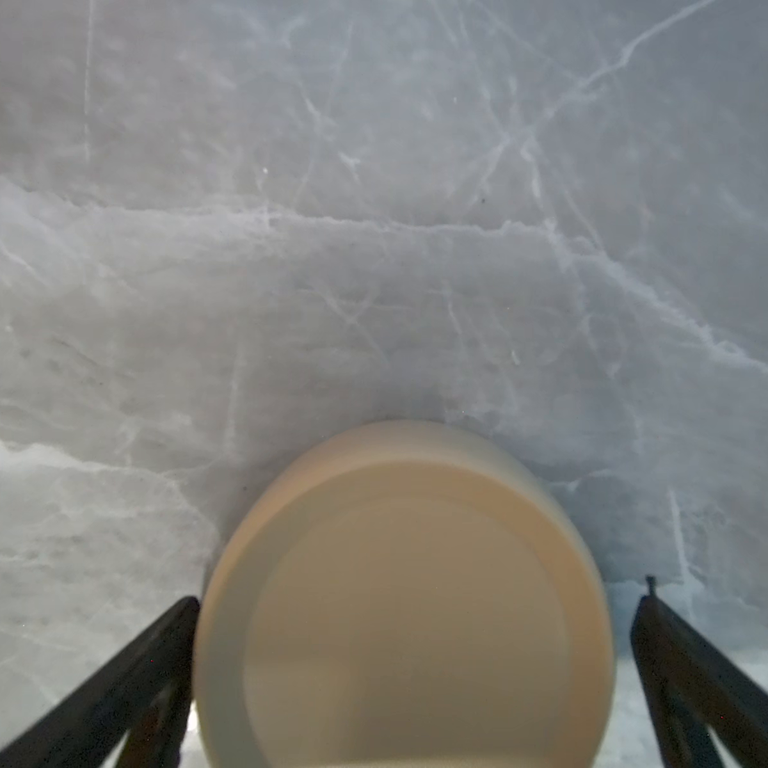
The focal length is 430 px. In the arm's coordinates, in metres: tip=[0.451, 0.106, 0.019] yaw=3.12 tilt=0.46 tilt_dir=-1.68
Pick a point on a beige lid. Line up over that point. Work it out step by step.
Beige lid: at (403, 630)
Where the gripper would land: (421, 620)
Offset right in the picture ~ -0.004 m
Offset up in the picture ~ 0.006 m (measured parallel to the ground, though from here the point appears below the landing spot)
Picture right, in the arm's axes = (cos(yaw), sin(yaw)) = (cos(3.12), sin(3.12)) = (-1.000, 0.022)
Picture up, in the arm's axes = (-sin(yaw), cos(yaw)) = (-0.022, -1.000)
Move = offset right * picture right + offset up * picture up = -0.004 * (-1.000, 0.022) + 0.006 * (-0.022, -1.000) = (0.004, -0.006) m
New position = tip + move = (0.451, 0.106) + (0.004, -0.006) = (0.455, 0.100) m
Length of the move = sqrt(0.004**2 + (-0.006)**2) = 0.007 m
Lined up already (within 0.02 m)? 0.007 < 0.02, so yes
